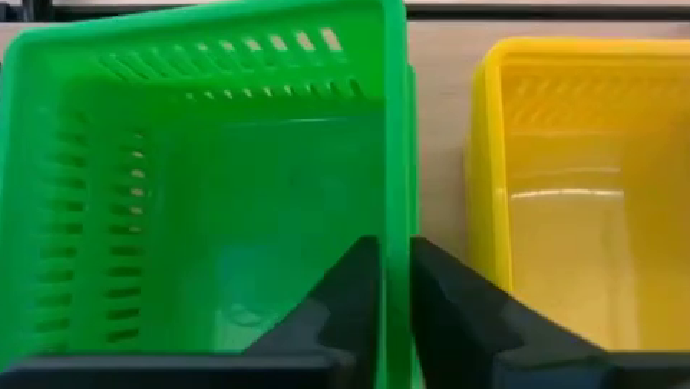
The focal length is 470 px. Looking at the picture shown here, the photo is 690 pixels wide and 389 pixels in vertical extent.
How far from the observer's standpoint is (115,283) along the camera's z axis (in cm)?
15.6

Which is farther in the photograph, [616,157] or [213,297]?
[616,157]

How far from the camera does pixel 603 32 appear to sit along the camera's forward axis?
0.239 meters

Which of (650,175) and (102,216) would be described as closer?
(102,216)

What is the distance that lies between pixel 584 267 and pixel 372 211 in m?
0.117

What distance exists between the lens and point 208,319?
0.166 metres

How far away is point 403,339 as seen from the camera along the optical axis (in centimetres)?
9.5

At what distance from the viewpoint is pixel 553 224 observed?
0.216 m

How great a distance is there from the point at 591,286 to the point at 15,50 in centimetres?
23.5

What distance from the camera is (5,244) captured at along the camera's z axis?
12.3cm

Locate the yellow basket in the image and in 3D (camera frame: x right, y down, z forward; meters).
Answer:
[634,185], at (0.136, -0.004, 0.215)

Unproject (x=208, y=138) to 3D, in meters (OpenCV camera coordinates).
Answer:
(-0.051, -0.021, 0.173)

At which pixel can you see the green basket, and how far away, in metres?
(198,185), 0.172 metres

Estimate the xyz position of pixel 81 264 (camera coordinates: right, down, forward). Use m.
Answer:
(-0.081, 0.022, 0.144)

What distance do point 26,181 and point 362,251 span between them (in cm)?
9.9

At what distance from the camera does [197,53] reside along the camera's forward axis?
13.5 centimetres

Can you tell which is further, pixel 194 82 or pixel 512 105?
pixel 512 105

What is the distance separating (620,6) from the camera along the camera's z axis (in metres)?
0.244

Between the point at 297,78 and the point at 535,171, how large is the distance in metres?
0.129
